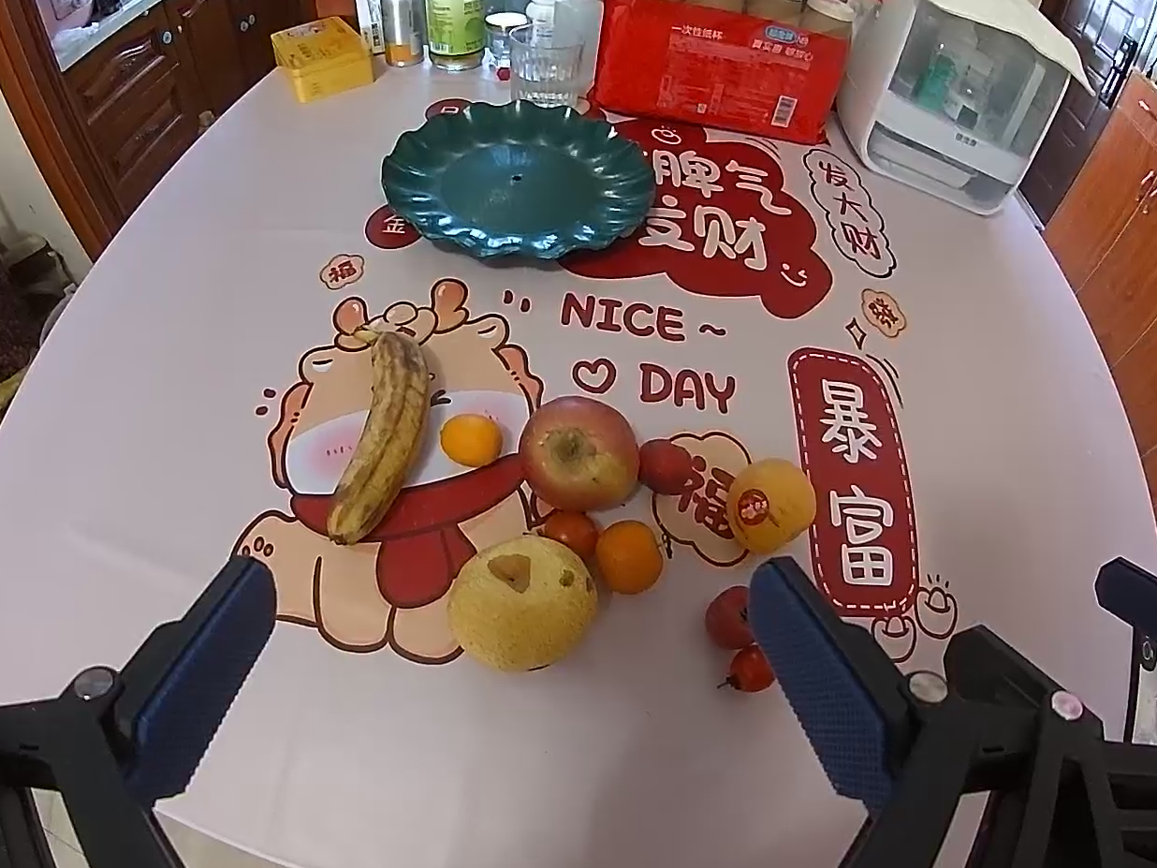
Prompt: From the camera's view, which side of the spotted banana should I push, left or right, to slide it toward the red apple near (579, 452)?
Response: left

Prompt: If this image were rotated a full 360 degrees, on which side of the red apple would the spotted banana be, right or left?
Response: left

